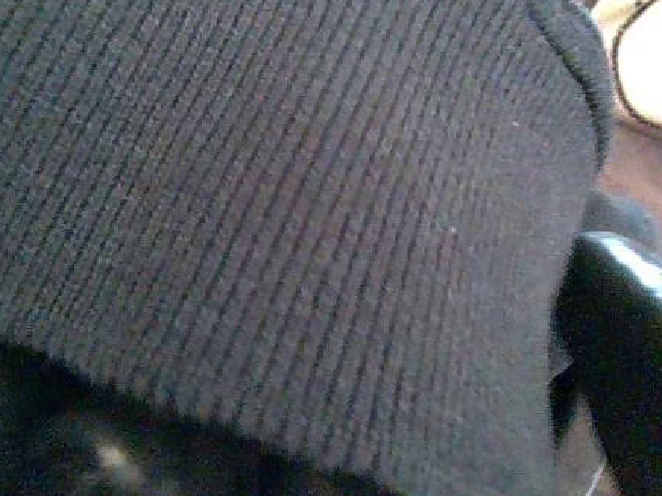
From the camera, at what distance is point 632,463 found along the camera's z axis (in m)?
0.073

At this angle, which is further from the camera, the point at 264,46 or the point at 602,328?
the point at 602,328

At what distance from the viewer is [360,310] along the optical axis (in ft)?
0.181

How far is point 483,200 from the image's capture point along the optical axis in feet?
0.204

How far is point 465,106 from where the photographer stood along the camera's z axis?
61 mm

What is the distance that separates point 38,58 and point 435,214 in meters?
0.039

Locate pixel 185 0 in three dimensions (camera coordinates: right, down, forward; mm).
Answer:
(-13, -23, 54)

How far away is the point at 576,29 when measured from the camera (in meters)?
0.069

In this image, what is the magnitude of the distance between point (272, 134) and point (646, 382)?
2.04 inches

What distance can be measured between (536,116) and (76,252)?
0.163 ft

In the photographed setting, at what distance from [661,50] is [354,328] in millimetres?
832

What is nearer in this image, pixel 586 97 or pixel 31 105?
pixel 31 105

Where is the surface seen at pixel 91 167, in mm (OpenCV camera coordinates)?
(-21, -7, 53)

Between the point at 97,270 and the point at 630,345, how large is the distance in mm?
61

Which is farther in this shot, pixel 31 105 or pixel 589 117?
pixel 589 117

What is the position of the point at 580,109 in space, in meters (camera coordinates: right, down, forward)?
(0.030, -0.016, 0.073)

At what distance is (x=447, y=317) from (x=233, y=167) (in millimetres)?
24

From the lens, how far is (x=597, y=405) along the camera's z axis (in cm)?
8.0

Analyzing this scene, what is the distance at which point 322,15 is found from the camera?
56mm

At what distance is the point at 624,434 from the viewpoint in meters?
0.075

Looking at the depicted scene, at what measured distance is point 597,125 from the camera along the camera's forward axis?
0.077 metres
